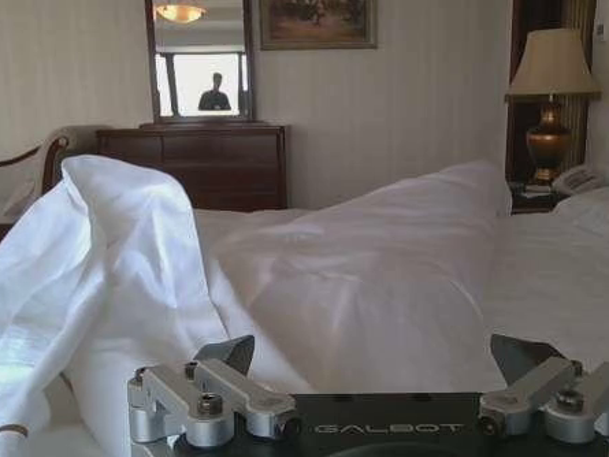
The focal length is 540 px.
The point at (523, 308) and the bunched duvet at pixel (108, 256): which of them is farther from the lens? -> the point at (523, 308)
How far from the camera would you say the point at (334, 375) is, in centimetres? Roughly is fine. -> 56 centimetres
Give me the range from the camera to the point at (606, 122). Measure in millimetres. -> 2397 millimetres
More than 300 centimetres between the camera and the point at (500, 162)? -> yes
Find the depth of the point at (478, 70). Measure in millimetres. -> 3713 millimetres
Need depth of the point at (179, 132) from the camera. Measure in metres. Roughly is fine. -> 3.39 metres
